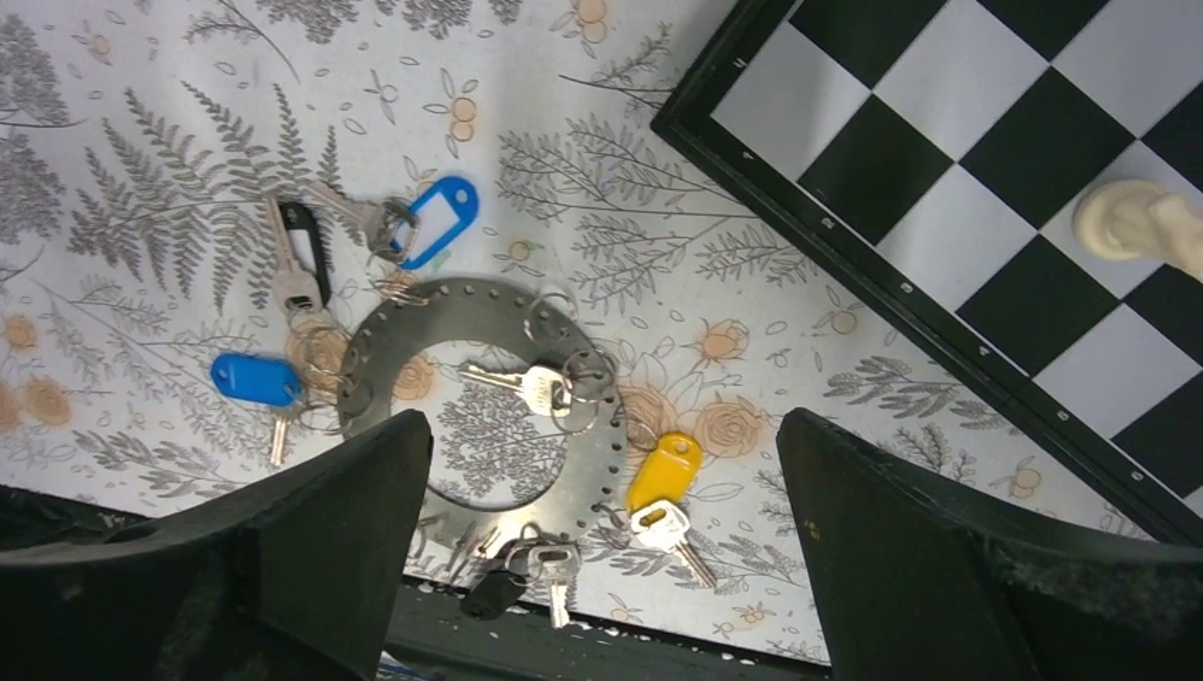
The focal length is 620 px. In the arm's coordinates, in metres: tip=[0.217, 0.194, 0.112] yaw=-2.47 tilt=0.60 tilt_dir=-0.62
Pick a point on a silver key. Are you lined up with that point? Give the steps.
Silver key: pixel (532, 385)
Spot straight below the gripper: (657, 313)
Offset right in the image ≈ -0.053 m
Offset up in the image ≈ -0.033 m
Image right, in the arm's axes = (cos(yaw), sin(yaw)) = (cos(-2.47), sin(-2.47)) = (-0.783, -0.622)
Image up, in the arm's axes = (-sin(yaw), cos(yaw)) = (0.622, -0.783)
Move = offset right · image right + offset up · image up = -0.053 · (-0.783, -0.622) + (-0.033) · (0.622, -0.783) = (0.021, 0.059) m
Target = tip + move = (0.217, 0.194) + (0.021, 0.059) = (0.238, 0.253) m
Distance to move = √(0.021² + 0.059²) = 0.063 m
Lined up (within 0.02 m)? 0.063 ≥ 0.02, so no
